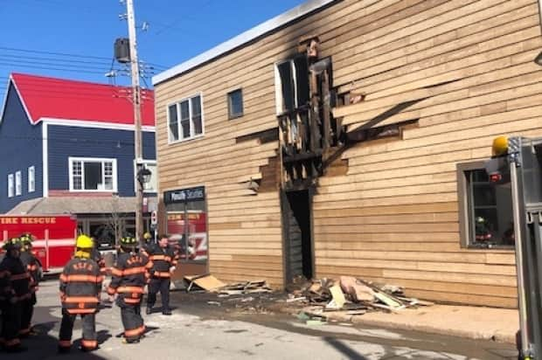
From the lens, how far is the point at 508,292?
35.1ft

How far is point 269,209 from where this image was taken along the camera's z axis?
54.0 feet

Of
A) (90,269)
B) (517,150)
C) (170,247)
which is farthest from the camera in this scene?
(170,247)

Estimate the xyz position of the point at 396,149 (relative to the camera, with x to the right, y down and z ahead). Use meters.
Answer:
(2.58, -0.62, 12.70)

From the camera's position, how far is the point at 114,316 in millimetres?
13188

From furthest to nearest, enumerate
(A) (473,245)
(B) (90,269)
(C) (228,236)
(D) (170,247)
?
(C) (228,236), (D) (170,247), (A) (473,245), (B) (90,269)

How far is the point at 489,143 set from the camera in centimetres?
1102

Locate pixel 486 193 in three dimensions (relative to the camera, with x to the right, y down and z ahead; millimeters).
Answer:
(3944, 248, 11297)

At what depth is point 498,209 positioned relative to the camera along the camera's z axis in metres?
11.1

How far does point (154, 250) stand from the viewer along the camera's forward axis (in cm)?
1345

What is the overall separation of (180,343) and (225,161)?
9.05 metres

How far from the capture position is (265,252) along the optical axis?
1661cm

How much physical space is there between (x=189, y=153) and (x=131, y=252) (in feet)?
33.5

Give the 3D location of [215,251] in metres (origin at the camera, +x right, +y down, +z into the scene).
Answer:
(-1.68, 2.16, 18.69)

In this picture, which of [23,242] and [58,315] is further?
[58,315]

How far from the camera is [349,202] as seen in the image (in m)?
13.9

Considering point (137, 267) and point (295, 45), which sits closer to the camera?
point (137, 267)

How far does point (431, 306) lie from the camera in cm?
1177

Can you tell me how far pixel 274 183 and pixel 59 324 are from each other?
6.45 meters

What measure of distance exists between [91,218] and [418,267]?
76.3ft

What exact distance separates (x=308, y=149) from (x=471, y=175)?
480 cm

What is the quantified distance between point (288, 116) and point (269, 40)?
2219mm

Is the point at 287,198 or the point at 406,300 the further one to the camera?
the point at 287,198
